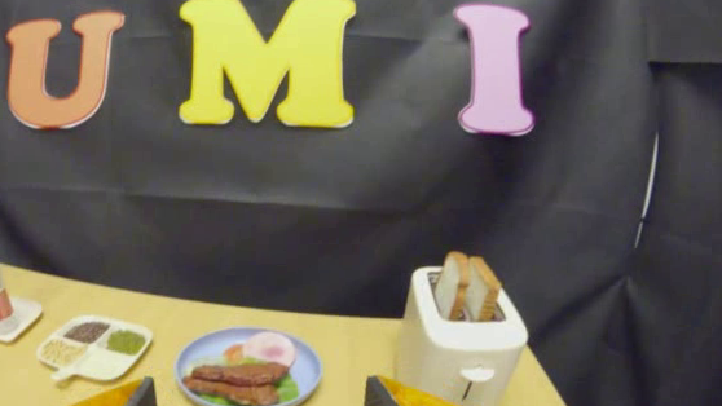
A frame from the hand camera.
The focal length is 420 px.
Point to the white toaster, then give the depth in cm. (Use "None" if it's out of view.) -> (461, 348), 40.0cm
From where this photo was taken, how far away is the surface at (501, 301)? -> about 47.9cm
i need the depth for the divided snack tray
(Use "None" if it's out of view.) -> about 48.5cm
